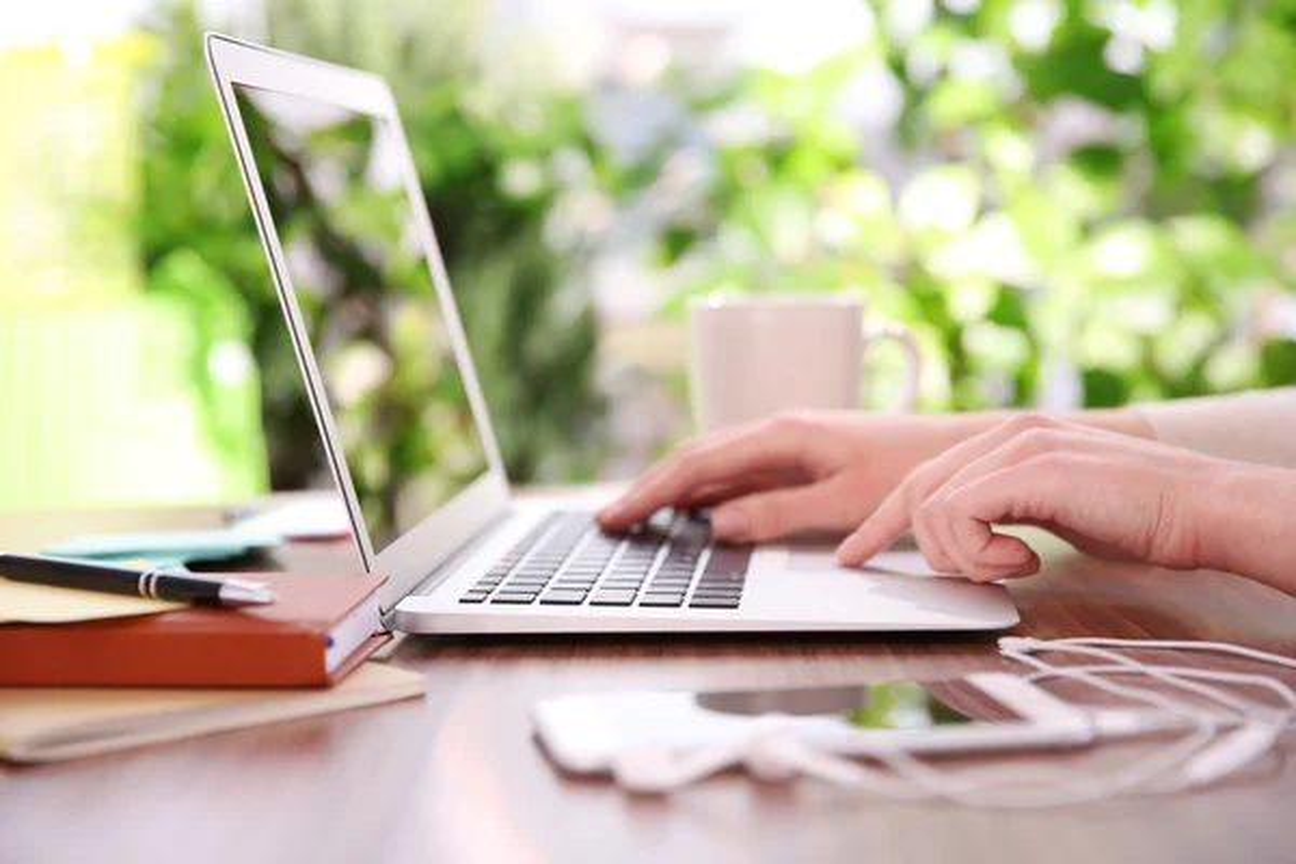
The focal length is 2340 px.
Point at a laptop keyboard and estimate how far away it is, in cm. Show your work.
Position in the image: (616, 567)
Edge pixels: (461, 597), (750, 562)
Size in the image = √((750 - 461)² + (597 - 562)²) = 291 px
Actual size ≈ 10.2 cm
Distance = focal length × actual size / size in the image = 2340 × 10.2 / 291 = 82.0 cm
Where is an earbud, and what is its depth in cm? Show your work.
Position in the image: (668, 767)
Edge pixels: (612, 774), (741, 757)
Size in the image = √((741 - 612)² + (774 - 757)²) = 130 px
Actual size ≈ 3.4 cm
Distance = focal length × actual size / size in the image = 2340 × 3.4 / 130 = 61.2 cm
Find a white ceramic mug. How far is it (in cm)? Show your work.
Position in the image: (785, 355)
Edge pixels: (692, 361), (916, 348)
Size in the image = √((916 - 692)² + (361 - 348)²) = 224 px
Actual size ≈ 9.9 cm
Distance = focal length × actual size / size in the image = 2340 × 9.9 / 224 = 103.4 cm
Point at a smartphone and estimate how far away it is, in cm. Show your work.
Position in the image: (817, 720)
Edge pixels: (536, 724), (1085, 716)
Size in the image = √((1085 - 536)² + (724 - 716)²) = 549 px
Actual size ≈ 15.1 cm
Distance = focal length × actual size / size in the image = 2340 × 15.1 / 549 = 64.4 cm
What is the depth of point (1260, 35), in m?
1.400
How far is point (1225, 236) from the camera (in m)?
1.425
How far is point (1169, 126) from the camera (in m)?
1.414
